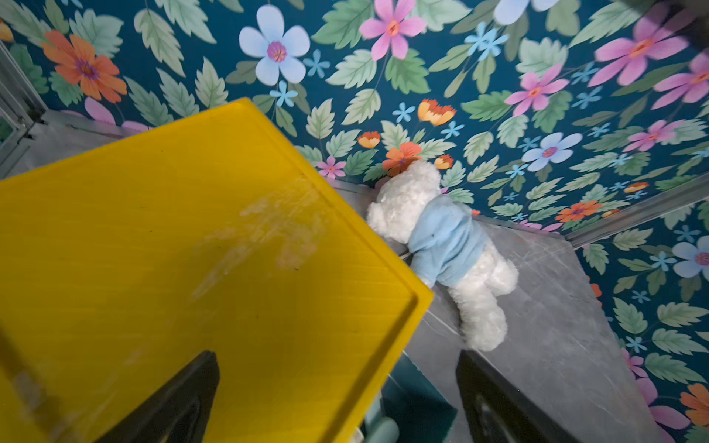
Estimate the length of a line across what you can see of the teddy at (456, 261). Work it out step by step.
Physical size ~ 29.2 cm
Edge pixels: (389, 180), (506, 322)
Size in the image = sqrt((506 - 389)**2 + (322 - 180)**2) = 184 px
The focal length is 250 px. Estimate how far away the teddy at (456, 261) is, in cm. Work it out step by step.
Depth = focal length * physical size / size in the image = 250 * 29.2 / 184 = 39.7 cm
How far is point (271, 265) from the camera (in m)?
0.144
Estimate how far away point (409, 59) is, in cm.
32.7
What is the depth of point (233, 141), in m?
0.173
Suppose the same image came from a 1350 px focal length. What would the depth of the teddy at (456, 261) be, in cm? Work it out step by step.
Depth = focal length * physical size / size in the image = 1350 * 29.2 / 184 = 214.2 cm
